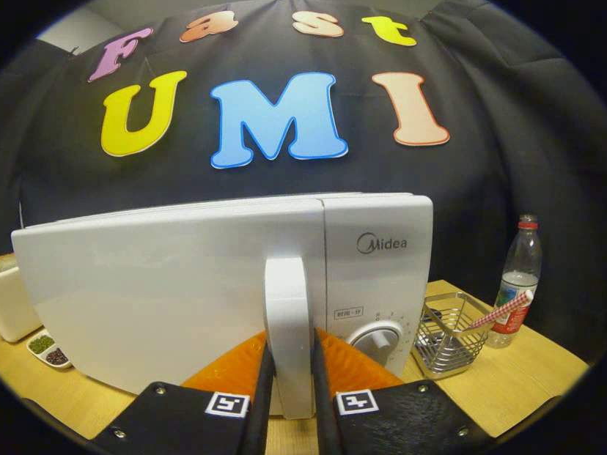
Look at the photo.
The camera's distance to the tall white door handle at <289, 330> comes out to 10 cm.
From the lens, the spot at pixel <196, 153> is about 53 cm away.
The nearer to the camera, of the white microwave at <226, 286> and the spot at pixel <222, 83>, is the white microwave at <226, 286>.
